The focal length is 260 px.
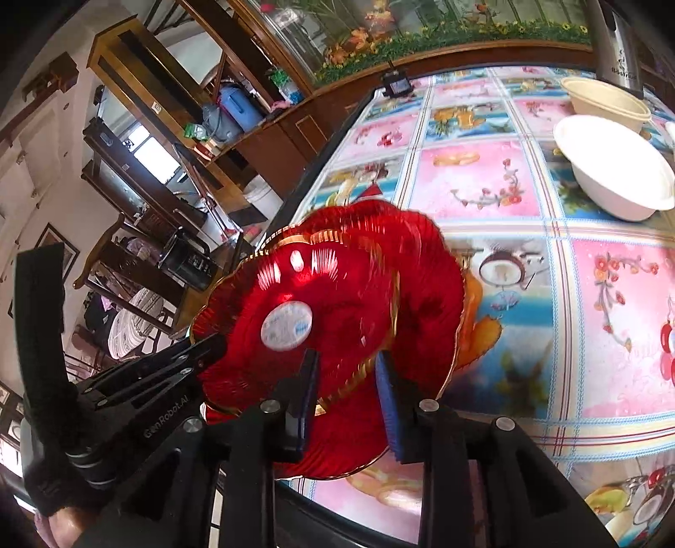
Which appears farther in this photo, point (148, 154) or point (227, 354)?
point (148, 154)

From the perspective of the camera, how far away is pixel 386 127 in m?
0.37

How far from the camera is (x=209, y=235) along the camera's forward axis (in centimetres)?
277.1

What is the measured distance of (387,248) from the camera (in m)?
0.17

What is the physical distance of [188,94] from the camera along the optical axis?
4.462ft

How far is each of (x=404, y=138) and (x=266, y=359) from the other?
33.3cm

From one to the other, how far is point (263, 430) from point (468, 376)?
11.9cm

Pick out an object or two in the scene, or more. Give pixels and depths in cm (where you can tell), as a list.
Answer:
- white bowl [611,168]
- table [476,185]: 20.8 cm
- steel flask [615,42]
- cream bowl [603,101]

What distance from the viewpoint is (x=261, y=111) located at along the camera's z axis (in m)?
1.32

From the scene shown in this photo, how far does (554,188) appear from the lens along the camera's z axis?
0.16m

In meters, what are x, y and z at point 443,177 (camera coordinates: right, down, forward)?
(0.103, -0.116, 0.236)

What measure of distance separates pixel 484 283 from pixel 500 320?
0.097 feet

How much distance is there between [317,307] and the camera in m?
0.20

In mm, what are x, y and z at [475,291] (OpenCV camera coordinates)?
(89, 1, 160)

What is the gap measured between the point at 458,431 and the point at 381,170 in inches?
11.89

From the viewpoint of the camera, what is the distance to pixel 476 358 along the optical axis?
0.14 metres

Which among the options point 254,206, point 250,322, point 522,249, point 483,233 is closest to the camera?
point 522,249

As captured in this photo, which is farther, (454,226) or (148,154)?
(148,154)
